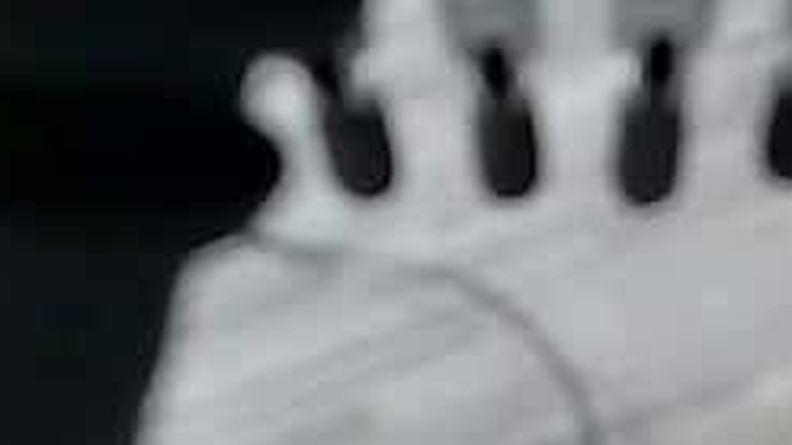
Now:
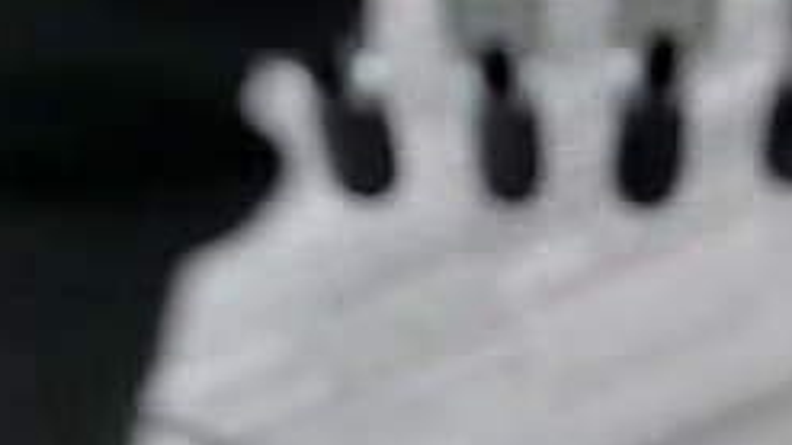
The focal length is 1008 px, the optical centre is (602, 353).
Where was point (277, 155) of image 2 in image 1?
on the gripper
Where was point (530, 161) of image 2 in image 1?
on the gripper
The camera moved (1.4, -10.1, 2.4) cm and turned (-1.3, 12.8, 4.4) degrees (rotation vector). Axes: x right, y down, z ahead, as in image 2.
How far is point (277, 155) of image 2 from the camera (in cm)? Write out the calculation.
Match in image 1: it moves with the camera, so can't triangulate
Estimated depth: about 12.8 cm
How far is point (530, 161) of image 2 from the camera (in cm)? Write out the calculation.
Match in image 1: it moves with the camera, so can't triangulate
Estimated depth: about 17.0 cm
